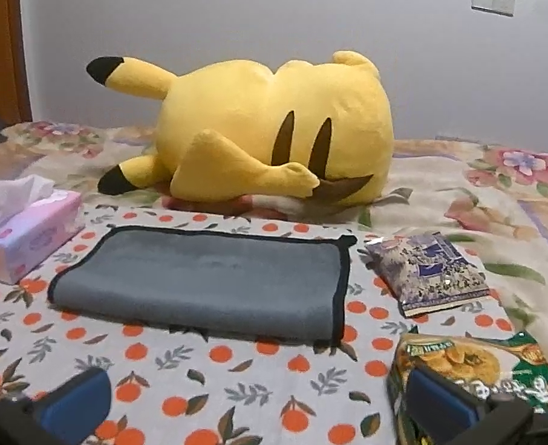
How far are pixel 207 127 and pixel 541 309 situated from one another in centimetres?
52.9

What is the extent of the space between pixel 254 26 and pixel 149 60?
18.40 inches

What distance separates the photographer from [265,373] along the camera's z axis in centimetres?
36.5

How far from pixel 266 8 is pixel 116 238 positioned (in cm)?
135.6

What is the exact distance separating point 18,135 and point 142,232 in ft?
2.113

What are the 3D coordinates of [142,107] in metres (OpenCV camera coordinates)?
(-0.563, -0.505, 1.844)

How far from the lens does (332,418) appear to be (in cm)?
32.2

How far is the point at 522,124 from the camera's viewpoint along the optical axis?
1591 millimetres

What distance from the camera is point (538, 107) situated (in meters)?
1.547

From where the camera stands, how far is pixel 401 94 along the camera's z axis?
1.648 m

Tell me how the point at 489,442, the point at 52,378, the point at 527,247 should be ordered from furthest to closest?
the point at 527,247, the point at 52,378, the point at 489,442

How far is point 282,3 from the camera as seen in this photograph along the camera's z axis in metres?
1.574

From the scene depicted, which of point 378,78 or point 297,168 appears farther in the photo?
point 378,78

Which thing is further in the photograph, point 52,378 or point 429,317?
point 429,317

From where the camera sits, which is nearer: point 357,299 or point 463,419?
point 463,419

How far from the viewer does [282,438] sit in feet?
0.990

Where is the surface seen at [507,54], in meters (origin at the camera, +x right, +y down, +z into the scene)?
(0.901, -0.671, 1.488)

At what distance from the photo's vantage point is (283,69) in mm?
722

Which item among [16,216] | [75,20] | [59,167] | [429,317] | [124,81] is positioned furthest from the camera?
[75,20]

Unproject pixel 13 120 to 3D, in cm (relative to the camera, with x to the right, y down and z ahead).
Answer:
(-118.4, -49.8, 176.9)

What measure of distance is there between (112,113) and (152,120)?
0.202 m

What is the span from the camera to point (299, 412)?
32.6cm

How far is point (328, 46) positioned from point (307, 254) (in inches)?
51.91
